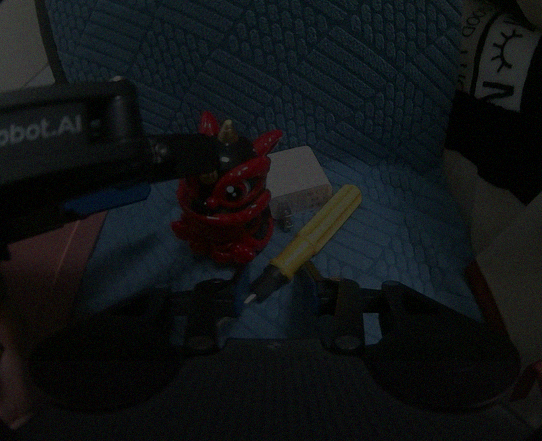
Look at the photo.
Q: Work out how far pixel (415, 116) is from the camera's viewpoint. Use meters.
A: 0.194 m
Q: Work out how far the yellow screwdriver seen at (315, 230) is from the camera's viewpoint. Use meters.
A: 0.185 m
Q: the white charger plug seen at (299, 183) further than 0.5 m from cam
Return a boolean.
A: false
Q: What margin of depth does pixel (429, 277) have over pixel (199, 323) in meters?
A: 0.097 m
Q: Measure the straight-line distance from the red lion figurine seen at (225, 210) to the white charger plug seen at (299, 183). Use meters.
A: 0.075 m
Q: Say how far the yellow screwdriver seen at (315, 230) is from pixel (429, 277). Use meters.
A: 0.100 m
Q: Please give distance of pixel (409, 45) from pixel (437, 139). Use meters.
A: 0.098 m
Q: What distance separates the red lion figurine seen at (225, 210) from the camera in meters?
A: 0.147 m
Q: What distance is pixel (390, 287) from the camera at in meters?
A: 0.084 m
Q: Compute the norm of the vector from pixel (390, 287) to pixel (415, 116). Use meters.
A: 0.182 m
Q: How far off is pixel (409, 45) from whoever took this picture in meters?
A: 0.152 m
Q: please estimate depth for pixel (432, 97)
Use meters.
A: 0.177 m
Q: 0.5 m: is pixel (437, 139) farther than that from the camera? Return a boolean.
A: false
